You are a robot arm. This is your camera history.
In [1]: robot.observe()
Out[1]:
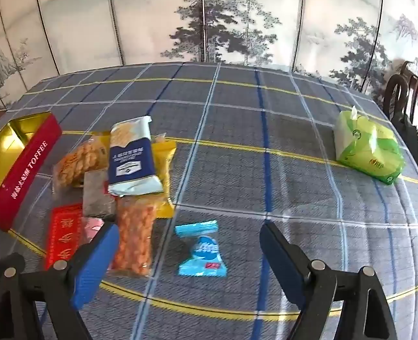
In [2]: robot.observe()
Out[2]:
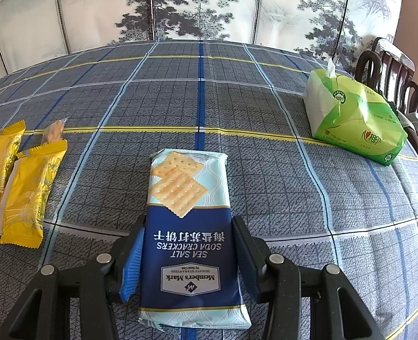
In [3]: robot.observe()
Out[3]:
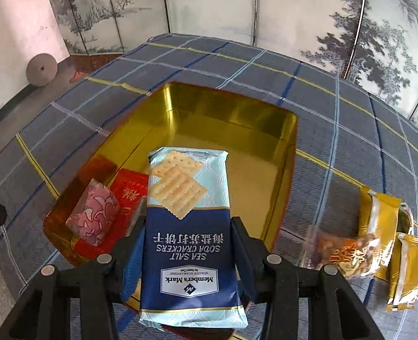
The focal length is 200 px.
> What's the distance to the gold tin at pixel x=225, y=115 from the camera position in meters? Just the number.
0.255
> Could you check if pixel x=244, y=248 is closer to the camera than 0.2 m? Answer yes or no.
yes
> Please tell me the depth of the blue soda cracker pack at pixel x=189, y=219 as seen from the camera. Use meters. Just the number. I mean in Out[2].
0.107
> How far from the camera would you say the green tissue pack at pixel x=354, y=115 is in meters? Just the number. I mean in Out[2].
0.161
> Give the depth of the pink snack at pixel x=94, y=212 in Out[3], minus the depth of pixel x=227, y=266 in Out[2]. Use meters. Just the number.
0.046
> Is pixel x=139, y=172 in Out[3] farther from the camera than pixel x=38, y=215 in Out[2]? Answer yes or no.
yes
